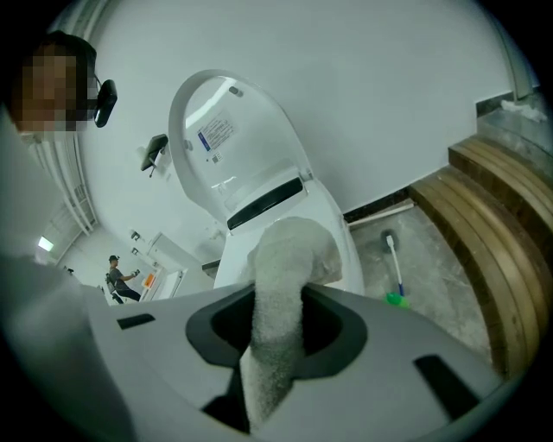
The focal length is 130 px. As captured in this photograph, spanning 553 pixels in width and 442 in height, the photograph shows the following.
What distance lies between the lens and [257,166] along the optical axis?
401 millimetres

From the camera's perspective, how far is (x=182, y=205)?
859 mm

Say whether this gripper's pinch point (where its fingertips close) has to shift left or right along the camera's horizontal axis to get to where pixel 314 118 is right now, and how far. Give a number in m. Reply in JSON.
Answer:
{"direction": "right", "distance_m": 0.164}

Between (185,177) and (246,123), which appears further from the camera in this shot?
(185,177)

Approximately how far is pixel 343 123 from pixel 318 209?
1.436 ft

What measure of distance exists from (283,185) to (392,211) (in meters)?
0.67

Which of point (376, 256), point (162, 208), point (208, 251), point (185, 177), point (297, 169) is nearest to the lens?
point (297, 169)

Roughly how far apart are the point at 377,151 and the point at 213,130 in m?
0.69

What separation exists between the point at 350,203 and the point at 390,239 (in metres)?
0.28

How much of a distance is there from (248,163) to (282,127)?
155 millimetres

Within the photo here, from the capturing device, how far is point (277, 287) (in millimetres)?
76

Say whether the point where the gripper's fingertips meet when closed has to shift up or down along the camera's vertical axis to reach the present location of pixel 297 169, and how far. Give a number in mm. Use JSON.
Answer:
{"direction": "up", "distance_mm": 196}

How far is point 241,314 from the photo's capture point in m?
0.07

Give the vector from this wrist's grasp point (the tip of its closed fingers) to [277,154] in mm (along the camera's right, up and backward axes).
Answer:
(10, 248, -261)

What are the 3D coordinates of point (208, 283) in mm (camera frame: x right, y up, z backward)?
(-560, -537, -935)

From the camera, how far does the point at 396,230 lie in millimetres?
524

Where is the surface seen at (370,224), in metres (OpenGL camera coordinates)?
(0.525, -0.036, -0.637)

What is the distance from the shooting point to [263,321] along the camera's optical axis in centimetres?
6.8

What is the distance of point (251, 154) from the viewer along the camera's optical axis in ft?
1.26

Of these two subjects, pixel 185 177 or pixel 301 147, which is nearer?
pixel 301 147

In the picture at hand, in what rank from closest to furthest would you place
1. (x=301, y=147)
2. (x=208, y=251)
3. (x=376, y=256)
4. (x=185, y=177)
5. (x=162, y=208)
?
(x=301, y=147) < (x=185, y=177) < (x=376, y=256) < (x=162, y=208) < (x=208, y=251)

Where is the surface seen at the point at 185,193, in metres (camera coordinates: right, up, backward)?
(-0.330, 0.090, -0.410)

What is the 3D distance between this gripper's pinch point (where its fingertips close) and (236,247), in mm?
334

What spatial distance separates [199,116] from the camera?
0.35 m

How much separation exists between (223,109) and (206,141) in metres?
0.12

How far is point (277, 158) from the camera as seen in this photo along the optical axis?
375mm

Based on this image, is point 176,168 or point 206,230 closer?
point 176,168
